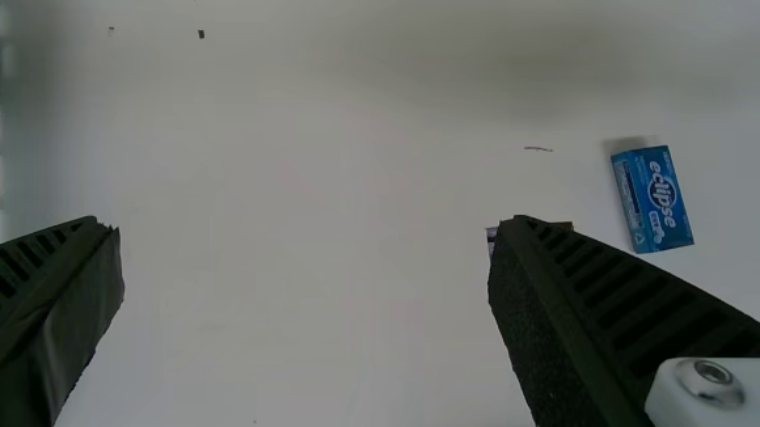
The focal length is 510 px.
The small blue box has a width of 41 mm.
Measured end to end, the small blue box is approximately 74 mm.
